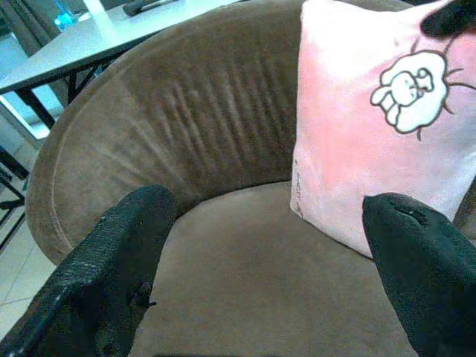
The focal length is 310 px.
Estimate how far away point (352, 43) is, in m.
0.388
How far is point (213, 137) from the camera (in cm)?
66.7
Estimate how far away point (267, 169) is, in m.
0.707
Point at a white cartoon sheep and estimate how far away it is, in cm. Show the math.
Position in the image: (410, 88)
Opposite edges: (399, 58), (452, 113)
Span in the image = sqrt((452 - 399)^2 + (113 - 58)^2) = 76 px
True span: about 8.5 cm
Depth = focal length * true span / span in the image = 310 * 8.5 / 76 = 34.7 cm
